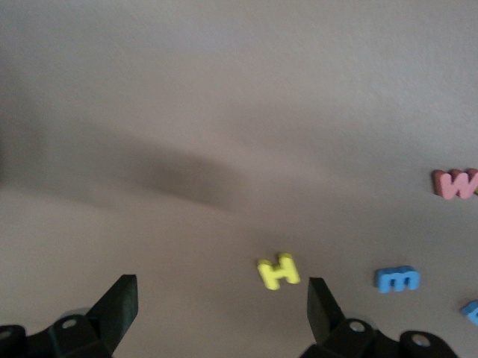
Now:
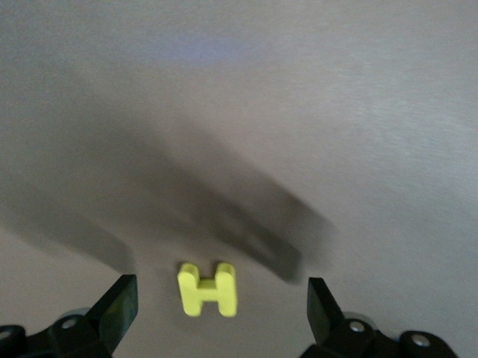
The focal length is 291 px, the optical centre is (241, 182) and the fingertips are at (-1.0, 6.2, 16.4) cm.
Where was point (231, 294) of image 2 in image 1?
[293, 270]
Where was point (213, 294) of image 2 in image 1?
[282, 272]
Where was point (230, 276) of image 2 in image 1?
[290, 259]
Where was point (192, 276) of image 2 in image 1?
[266, 265]
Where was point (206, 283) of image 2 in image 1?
[276, 267]
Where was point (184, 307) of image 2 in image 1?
[266, 285]
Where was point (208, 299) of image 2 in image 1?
[278, 276]
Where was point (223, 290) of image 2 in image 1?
[288, 269]
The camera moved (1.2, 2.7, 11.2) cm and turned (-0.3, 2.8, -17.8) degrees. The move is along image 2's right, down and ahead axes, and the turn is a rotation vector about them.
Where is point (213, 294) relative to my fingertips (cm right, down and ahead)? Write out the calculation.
Match in image 1: (282, 272)
Lens distortion: small, but the parallax is too slight for a reliable depth
Estimated depth ≈ 15.7 cm
Right of the camera = (x - centre x) * depth / focal length = (213 - 241) * 15.7 / 291 = -1.5 cm
Down from the camera = (y - centre y) * depth / focal length = (294 - 182) * 15.7 / 291 = 6.0 cm
Offset = (right, down, depth) - fingertips = (-1.5, 6.0, 15.7) - (-1.0, 6.2, 16.4) = (-0.5, -0.2, -0.7) cm
Is that point where the fingertips would close? yes
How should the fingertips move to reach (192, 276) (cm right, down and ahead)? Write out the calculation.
Match in image 1: (266, 265)
Lens distortion: small
With the camera's turn undone = (266, 265) rotated by (0.3, -2.8, 17.8) degrees = (226, 265)
Disparity in x = 226 - 192 = 34 px
Pixels from centre = 226 - 241 = -15 px
Depth = (focal length * move right - pixels from centre * move ahead) / disparity = (291 * 1.2 - (-15) * 11.2) / 34 = (349.2 - (-168)) / 34 = 517.2 / 34 = 15.2 cm
Right of the camera = (x - centre x) * depth / focal length = (192 - 241) * 15.2 / 291 = -2.6 cm
Down from the camera = (y - centre y) * depth / focal length = (276 - 182) * 15.2 / 291 = 4.9 cm
Offset = (right, down, depth) - fingertips = (-2.6, 4.9, 15.2) - (-1.0, 6.2, 16.4) = (-1.6, -1.3, -1.2) cm
Is that point where the fingertips would close? maybe
